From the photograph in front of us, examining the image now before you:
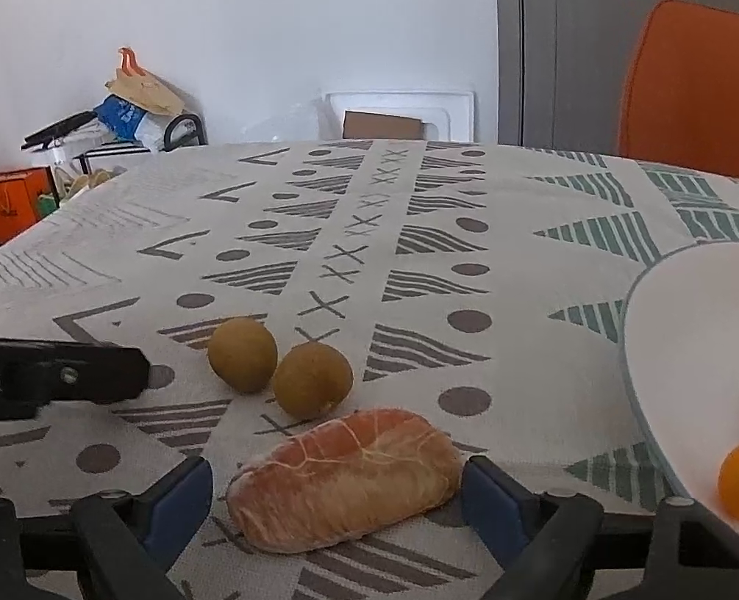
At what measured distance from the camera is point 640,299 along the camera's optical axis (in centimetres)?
17.6

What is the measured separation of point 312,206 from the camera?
0.349m

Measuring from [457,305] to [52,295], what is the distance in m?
0.220

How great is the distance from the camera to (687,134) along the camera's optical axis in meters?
0.556

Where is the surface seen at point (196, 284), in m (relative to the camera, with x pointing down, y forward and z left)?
(-0.008, 0.268, 0.087)

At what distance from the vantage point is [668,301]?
0.602 ft

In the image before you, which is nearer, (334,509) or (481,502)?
(481,502)

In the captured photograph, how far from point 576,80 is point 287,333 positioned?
151.2cm

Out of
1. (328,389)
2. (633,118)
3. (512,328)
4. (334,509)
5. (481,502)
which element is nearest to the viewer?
(481,502)

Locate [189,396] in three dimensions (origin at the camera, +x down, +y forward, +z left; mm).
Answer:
(37, 203, 70)

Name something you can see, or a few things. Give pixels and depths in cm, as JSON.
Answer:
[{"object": "white plate", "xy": [685, 330], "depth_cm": 18.1}, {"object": "peeled citrus segment", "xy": [347, 476], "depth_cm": 14.6}]

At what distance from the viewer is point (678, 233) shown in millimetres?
295

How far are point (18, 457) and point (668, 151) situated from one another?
659 mm

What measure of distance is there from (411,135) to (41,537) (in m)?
1.636

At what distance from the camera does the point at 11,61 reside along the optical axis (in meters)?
1.808

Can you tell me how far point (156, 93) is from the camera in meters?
1.662

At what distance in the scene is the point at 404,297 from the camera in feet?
0.811

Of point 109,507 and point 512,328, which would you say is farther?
point 512,328
